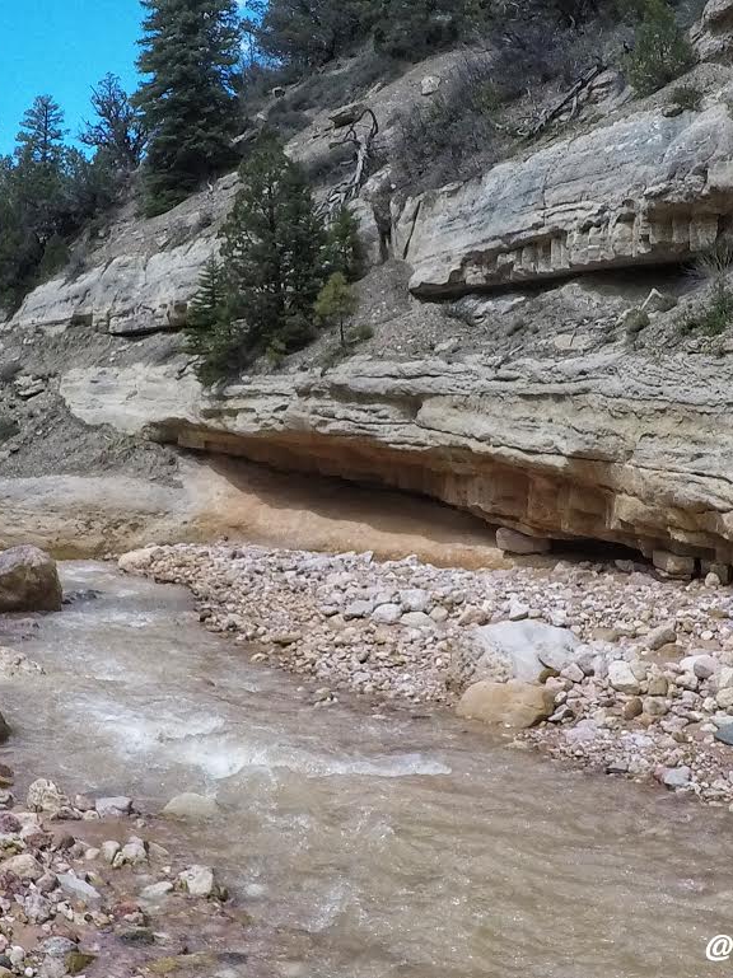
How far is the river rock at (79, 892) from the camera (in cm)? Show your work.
Edge pixels: (57, 875), (100, 906)
Real span ≈ 28.9 cm
Span in the image = √((100 - 57)² + (906 - 875)²) = 53 px
Focal length ≈ 910 px
Depth = focal length × real span / span in the image = 910 × 28.9 / 53 = 496.2 cm
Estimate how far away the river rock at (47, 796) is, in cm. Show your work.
Edge pixels: (25, 799), (68, 800)
Real span ≈ 28.4 cm
Span in the image = √((68 - 25)² + (800 - 799)²) = 43 px
Depth = focal length × real span / span in the image = 910 × 28.4 / 43 = 601.0 cm
